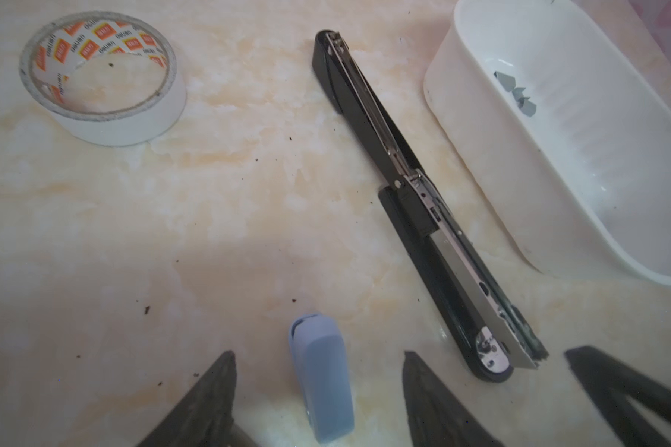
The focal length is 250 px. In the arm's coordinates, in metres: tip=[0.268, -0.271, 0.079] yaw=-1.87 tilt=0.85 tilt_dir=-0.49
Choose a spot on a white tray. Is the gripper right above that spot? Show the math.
White tray: pixel (578, 170)
Going straight down, the gripper lands at: (298, 355)
Offset right in the image ≈ 0.294 m
Offset up in the image ≈ 0.153 m
Image right, in the arm's axes = (cos(yaw), sin(yaw)) = (cos(-1.87), sin(-1.87)) = (-0.295, -0.956)
Image up, in the arm's axes = (-sin(yaw), cos(yaw)) = (0.956, -0.295)
Move = offset right × image right + offset up × image up = 0.294 × (-0.295, -0.956) + 0.153 × (0.956, -0.295) = (0.060, -0.326) m
Goal = tip + move = (0.268, -0.271) + (0.060, -0.326) = (0.328, -0.597) m
Length of the move = √(0.060² + (-0.326)²) = 0.331 m
Lined up (within 0.02 m)? 0.331 ≥ 0.02, so no
